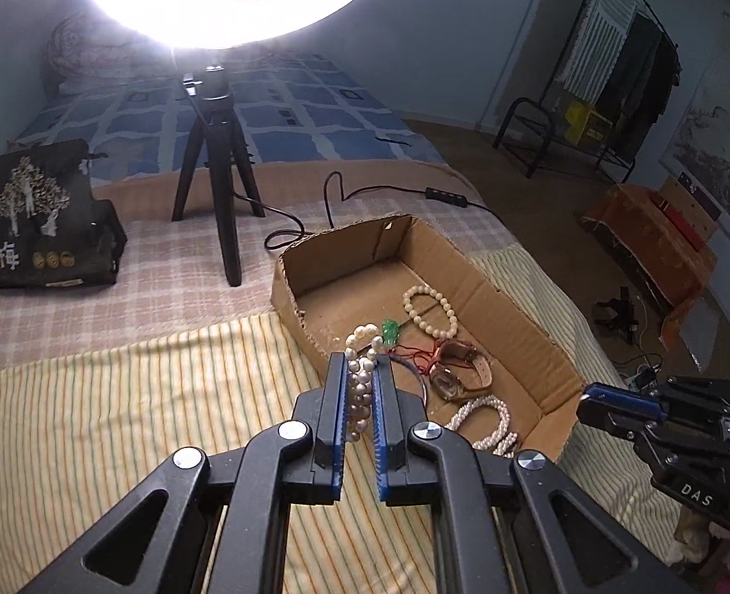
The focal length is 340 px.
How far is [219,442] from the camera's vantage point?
21.6cm

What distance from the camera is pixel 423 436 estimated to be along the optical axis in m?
0.077

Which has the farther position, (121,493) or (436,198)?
(436,198)

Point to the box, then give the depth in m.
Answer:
(557,349), 0.275 m

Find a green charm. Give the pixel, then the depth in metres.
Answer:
(390, 328), 0.309 metres

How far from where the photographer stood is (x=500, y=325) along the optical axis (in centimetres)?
31.3

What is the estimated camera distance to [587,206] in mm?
1669

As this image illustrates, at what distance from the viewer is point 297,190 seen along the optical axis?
1.430ft

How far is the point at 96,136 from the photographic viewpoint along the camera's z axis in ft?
1.441

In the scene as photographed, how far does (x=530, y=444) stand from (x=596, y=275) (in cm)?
126.3

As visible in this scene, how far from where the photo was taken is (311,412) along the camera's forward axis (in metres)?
0.093

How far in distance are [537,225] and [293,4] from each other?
1369 millimetres

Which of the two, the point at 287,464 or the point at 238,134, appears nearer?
the point at 287,464

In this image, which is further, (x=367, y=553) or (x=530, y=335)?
(x=530, y=335)

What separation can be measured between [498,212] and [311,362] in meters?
1.223

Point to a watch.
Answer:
[458,371]

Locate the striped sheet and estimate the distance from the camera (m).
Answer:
(136,399), 0.213 m

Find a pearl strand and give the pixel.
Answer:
(359,388)

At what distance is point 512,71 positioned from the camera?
1.610 meters

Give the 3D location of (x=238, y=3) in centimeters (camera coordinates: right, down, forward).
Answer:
(-9.2, -21.3, 16.5)

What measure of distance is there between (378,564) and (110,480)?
0.657 feet

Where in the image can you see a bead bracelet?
(431, 311)

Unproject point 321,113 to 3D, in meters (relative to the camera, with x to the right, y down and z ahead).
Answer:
(-0.097, -0.415, 0.689)
